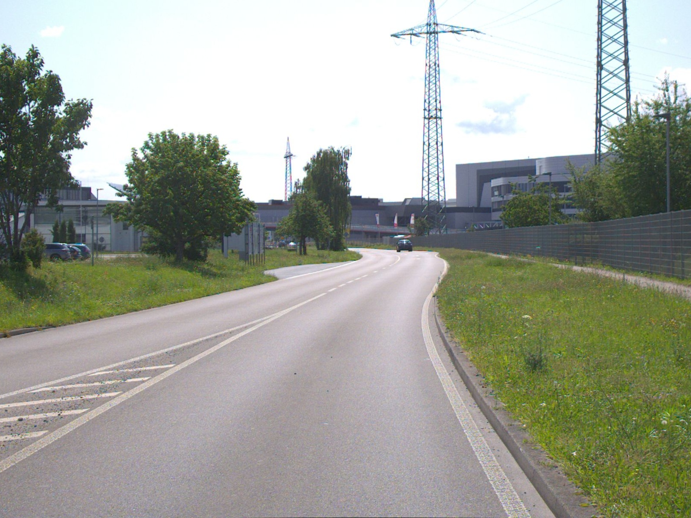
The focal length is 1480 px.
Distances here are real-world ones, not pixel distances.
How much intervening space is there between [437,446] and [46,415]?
3997 millimetres

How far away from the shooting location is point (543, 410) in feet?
36.8

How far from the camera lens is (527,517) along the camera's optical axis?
8.17m

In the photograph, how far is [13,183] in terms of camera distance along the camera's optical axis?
40.0m

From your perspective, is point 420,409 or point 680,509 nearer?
point 680,509

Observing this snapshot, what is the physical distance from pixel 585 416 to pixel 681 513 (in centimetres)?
350

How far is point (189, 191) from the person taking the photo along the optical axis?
65.7 metres

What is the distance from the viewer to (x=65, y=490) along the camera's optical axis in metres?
9.10

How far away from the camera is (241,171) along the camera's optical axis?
262 ft

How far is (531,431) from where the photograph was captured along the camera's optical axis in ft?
35.7

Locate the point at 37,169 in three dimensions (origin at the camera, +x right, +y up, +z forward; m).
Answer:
(-8.82, 2.55, 42.49)

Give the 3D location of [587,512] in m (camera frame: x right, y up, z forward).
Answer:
(1.27, -1.32, 7.77)

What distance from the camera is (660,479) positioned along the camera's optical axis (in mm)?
8183

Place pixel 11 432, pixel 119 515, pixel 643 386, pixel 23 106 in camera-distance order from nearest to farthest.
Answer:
pixel 119 515, pixel 11 432, pixel 643 386, pixel 23 106

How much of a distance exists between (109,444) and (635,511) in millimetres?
4842

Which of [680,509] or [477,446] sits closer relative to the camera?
[680,509]

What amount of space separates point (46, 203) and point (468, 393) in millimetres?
29450

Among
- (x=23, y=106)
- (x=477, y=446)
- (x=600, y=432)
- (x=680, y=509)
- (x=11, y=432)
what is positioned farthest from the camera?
(x=23, y=106)

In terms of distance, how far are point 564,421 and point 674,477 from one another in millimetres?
2717

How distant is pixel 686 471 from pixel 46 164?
35.0 m

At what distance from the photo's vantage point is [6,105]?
41.1 metres

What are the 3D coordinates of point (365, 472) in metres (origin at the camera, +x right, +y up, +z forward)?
(0.13, -1.41, 9.81)

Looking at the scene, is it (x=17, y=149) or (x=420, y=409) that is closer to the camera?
(x=420, y=409)
